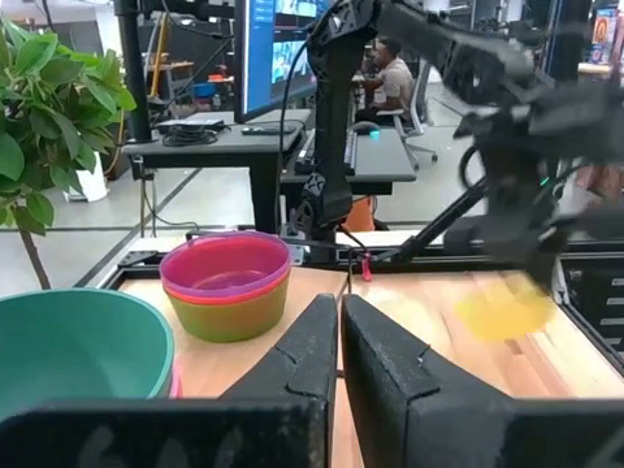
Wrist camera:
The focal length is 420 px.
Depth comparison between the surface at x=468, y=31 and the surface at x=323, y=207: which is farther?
the surface at x=323, y=207
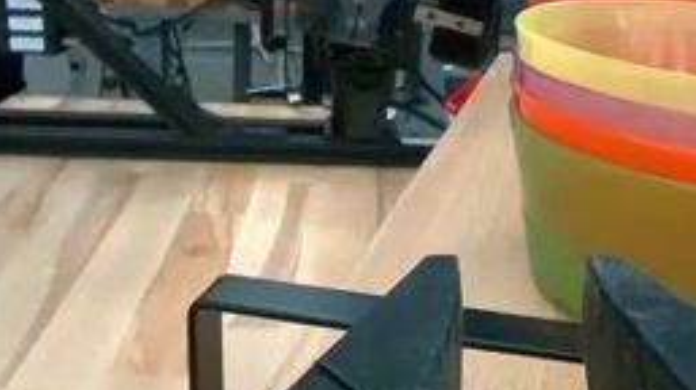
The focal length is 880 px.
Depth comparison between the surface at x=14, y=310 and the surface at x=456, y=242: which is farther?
the surface at x=14, y=310
